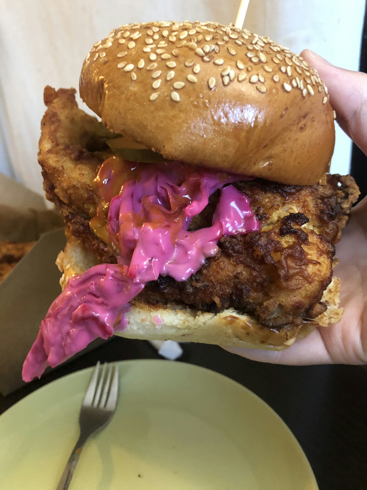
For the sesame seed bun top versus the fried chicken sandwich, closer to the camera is the sesame seed bun top.
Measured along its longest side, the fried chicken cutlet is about 5.4 inches.
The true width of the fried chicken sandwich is 5.0 inches.
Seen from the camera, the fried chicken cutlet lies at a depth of 6.7 inches.
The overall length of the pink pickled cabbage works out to 4.6 inches.
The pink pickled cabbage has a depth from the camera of 6.3 inches.
